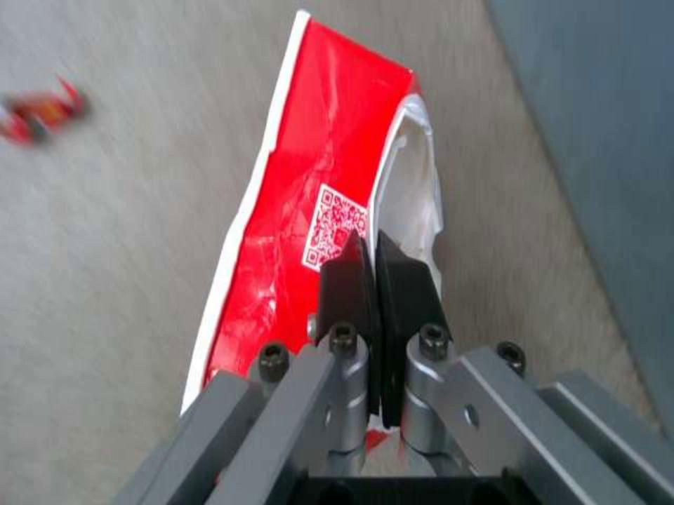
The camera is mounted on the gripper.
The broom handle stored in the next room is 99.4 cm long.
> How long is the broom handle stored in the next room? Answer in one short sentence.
The broom handle is 99.4 cm long.
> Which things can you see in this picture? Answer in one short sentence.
I can see a red and white packet with a QR code, a small blurry red object, a grey and black gripper, a greyish floor-like surface and a blue-grey area on the right.
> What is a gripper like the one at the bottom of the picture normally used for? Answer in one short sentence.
It is used to grasp, hold and move objects.
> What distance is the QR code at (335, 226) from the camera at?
approximately 15.4 cm
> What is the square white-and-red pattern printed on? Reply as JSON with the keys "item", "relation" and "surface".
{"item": "square white-and-red pattern", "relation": "on", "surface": "red packet"}
